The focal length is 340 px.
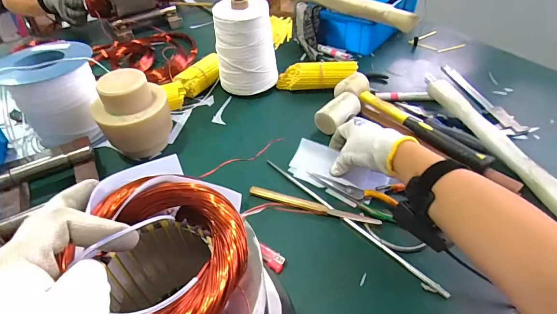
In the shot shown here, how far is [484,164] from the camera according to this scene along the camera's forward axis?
0.48 meters

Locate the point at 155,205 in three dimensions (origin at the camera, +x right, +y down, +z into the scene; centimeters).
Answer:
(-9.9, 3.9, 27.5)

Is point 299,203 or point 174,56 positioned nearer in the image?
point 299,203

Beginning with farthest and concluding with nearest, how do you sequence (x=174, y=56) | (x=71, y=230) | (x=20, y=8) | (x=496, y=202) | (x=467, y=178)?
(x=20, y=8) > (x=174, y=56) > (x=467, y=178) > (x=496, y=202) > (x=71, y=230)

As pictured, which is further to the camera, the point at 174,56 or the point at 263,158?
the point at 174,56

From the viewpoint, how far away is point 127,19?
918 mm

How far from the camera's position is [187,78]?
66.7cm

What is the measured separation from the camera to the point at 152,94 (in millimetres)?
545

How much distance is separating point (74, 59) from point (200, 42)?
1.514 feet

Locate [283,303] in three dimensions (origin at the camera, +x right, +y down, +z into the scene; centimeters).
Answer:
(0.6, 16.1, 37.5)

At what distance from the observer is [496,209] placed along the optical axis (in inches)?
11.28

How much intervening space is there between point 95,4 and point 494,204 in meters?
0.95

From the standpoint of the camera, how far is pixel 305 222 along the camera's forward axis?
18.31 inches

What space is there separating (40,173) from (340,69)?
20.97 inches

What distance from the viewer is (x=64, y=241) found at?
196 mm

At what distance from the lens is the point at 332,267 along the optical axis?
0.42 metres

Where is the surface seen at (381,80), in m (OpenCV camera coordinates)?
(0.216, -0.160, 0.717)

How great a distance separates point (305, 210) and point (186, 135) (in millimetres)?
267

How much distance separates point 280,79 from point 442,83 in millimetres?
308

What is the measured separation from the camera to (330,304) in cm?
38.4

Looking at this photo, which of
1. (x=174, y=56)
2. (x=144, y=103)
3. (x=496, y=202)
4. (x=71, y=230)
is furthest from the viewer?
(x=174, y=56)

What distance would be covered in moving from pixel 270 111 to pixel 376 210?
0.935 ft
